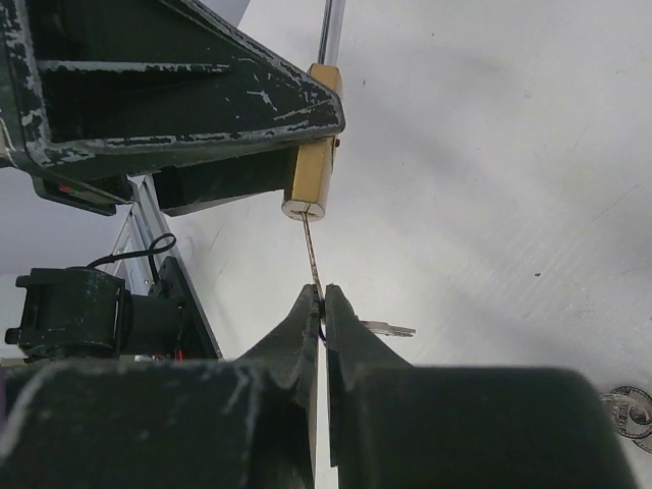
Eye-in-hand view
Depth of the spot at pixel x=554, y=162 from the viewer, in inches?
7.9
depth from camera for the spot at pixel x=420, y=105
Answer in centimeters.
27.1
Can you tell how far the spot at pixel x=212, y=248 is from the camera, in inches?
17.0
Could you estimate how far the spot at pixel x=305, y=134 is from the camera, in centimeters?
11.9
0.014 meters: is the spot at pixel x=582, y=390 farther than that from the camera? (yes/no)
Yes.
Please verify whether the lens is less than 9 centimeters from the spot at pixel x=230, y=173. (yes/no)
No.
